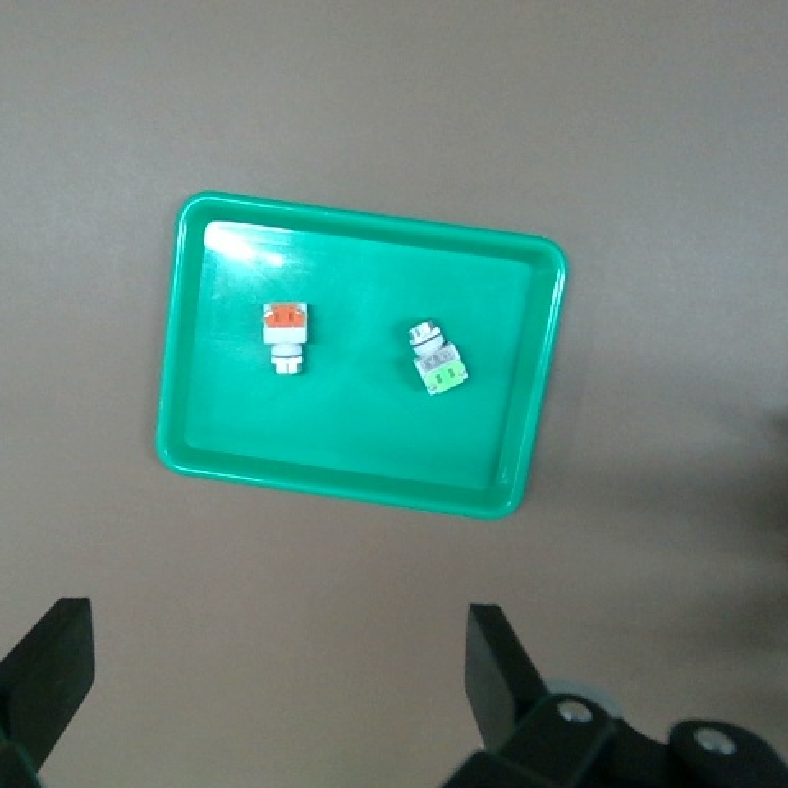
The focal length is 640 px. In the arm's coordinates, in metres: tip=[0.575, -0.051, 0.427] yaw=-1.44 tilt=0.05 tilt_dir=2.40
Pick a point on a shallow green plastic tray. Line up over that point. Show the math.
Shallow green plastic tray: at (350, 427)
Going straight down, the gripper lands at: (328, 411)
Gap right in the picture: about 0.020 m
Gap up in the picture: about -0.016 m
Picture right, in the arm's axes = (cos(yaw), sin(yaw)) = (cos(-1.44), sin(-1.44)) = (0.130, -0.991)
Picture up, in the arm's axes = (-sin(yaw), cos(yaw)) = (0.991, 0.130)
Move = gap right * picture right + gap up * picture up = 0.020 * (0.130, -0.991) + (-0.016) * (0.991, 0.130) = (-0.013, -0.022) m
New position = tip + move = (0.575, -0.051) + (-0.013, -0.022) = (0.562, -0.073) m
Length of the move = sqrt((-0.013)^2 + (-0.022)^2) = 0.026 m
Lined up before moving (within 0.02 m)? 0.026 >= 0.02, so no
